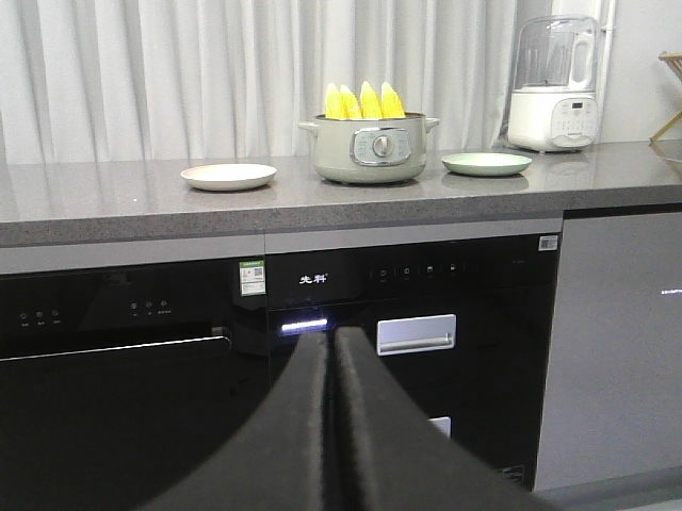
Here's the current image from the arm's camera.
Distance between the pale green pot @ (369, 148) and the surface at (470, 80) please
In millimetres, please.
Answer: 795
Distance between the surface at (76, 30) and the surface at (522, 272) please
In millimetres, please.
Answer: 1277
Distance between the surface at (314, 409) and the surface at (133, 152) please
In millimetres, please.
Answer: 1489
Distance between the surface at (372, 188) and the surface at (207, 267) please
In millimetres, please.
Answer: 355
Guess how far the surface at (133, 152) is from the lens. In millimetres, please.
Answer: 1454
